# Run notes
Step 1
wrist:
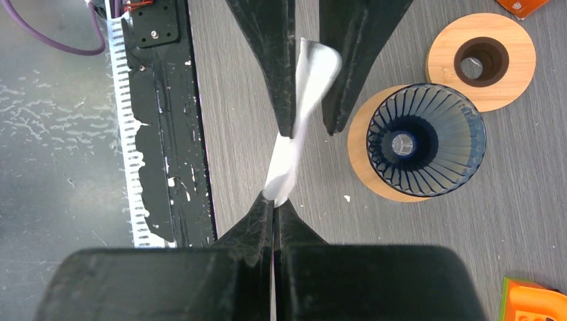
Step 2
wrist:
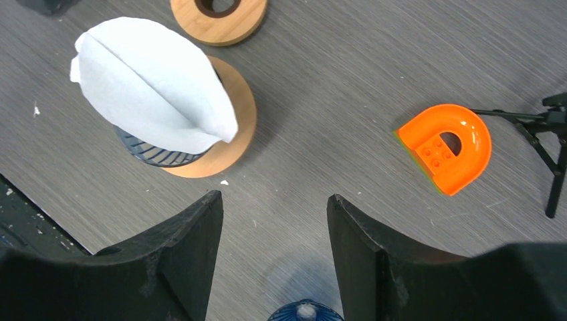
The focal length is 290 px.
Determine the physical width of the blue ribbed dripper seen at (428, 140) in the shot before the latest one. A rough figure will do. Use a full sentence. Edge to edge, the blue ribbed dripper seen at (428, 140) in the shot before the latest one spans 96 mm.
